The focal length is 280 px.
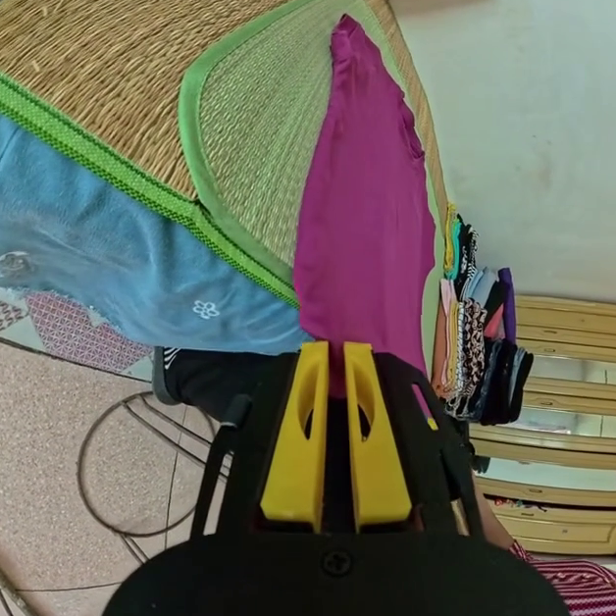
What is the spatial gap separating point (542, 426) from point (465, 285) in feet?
4.580

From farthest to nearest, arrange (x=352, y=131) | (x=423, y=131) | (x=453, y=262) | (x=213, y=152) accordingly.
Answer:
(x=453, y=262) → (x=423, y=131) → (x=352, y=131) → (x=213, y=152)

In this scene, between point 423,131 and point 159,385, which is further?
point 423,131

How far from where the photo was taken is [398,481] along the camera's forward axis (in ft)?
0.198

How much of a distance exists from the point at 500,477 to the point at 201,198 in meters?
2.476

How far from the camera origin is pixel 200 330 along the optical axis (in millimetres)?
284

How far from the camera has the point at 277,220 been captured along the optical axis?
246 mm

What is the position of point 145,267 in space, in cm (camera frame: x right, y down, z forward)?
(-12.6, -3.5, 19.8)

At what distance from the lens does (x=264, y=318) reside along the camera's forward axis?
0.275 m

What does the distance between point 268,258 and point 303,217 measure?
0.246 ft

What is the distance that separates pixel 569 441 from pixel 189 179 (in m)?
2.593

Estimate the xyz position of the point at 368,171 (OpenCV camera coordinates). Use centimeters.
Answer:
(9.9, -24.3, 45.7)

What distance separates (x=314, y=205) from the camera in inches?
11.59

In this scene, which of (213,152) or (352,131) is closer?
(213,152)

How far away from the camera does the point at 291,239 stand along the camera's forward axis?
264mm

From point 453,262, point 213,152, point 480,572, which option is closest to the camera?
point 480,572

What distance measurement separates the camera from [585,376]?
144.5 cm

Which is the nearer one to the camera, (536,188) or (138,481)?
(138,481)

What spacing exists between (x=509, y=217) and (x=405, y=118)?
119.1cm

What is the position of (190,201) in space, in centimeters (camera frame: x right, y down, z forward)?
(-7.7, -7.1, 17.0)

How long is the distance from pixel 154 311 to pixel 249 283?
0.115 metres

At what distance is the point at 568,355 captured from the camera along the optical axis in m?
1.561

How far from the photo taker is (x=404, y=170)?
2.193ft
